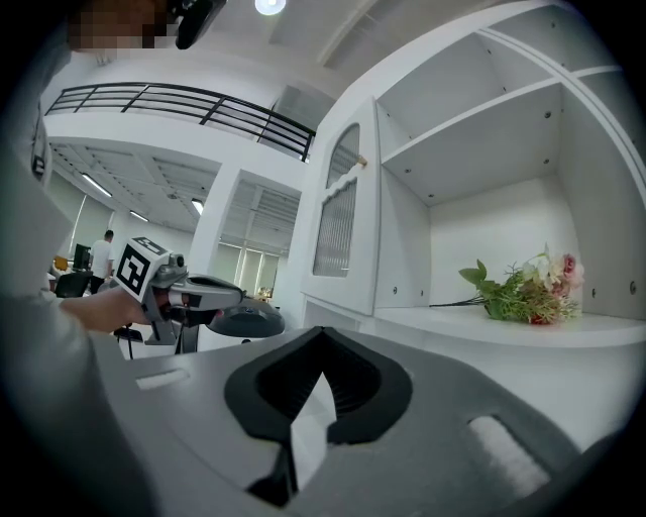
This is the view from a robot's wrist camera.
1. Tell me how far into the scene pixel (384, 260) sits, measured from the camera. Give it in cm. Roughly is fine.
26
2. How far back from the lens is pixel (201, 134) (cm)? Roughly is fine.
113
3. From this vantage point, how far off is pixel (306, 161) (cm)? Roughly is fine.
192
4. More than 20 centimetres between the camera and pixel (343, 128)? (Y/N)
Y.
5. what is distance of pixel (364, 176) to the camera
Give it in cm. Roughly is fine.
31
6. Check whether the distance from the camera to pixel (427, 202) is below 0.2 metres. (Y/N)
N.
